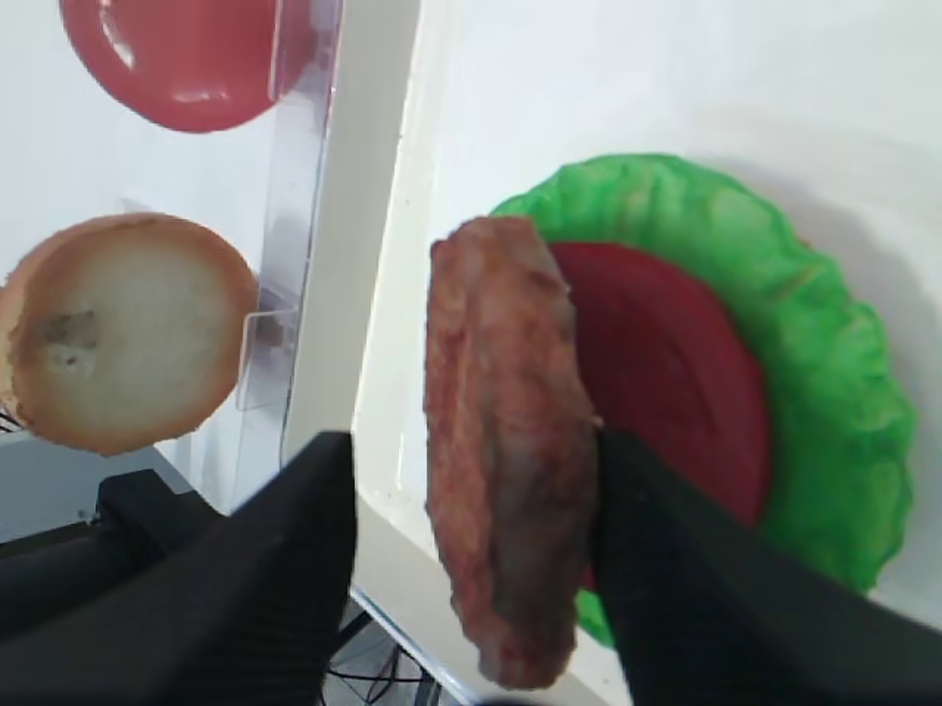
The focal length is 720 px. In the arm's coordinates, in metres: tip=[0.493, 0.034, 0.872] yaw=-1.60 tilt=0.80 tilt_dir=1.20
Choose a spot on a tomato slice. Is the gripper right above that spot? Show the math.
Tomato slice: pixel (668, 371)
Where the gripper would land: (472, 477)
Error right in the image ~ 0.009 m
Error up in the image ~ 0.012 m
Image right, in the arm's axes = (cos(yaw), sin(yaw)) = (cos(-1.60), sin(-1.60)) = (-0.029, -1.000)
Image up, in the arm's axes = (-sin(yaw), cos(yaw)) = (1.000, -0.029)
Move = error right * image right + error up * image up = 0.009 * (-0.029, -1.000) + 0.012 * (1.000, -0.029) = (0.012, -0.009) m
Target = tip + move = (0.493, 0.034) + (0.012, -0.009) = (0.505, 0.025) m
Length of the move = sqrt(0.012**2 + (-0.009)**2) = 0.015 m
Lined up (within 0.02 m)? 0.015 < 0.02, so yes
